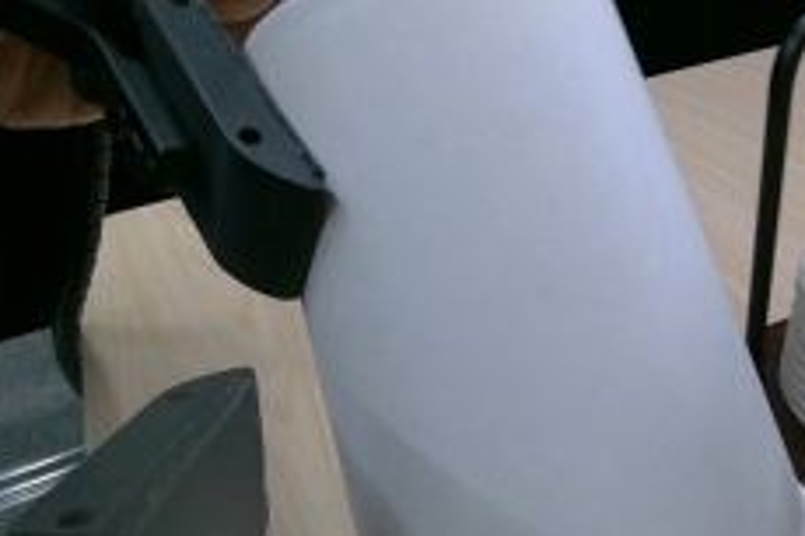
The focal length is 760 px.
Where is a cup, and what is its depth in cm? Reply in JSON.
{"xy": [540, 345], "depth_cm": 9.5}
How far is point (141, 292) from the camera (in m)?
0.366
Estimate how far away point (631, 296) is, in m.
0.097
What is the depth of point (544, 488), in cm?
9.6
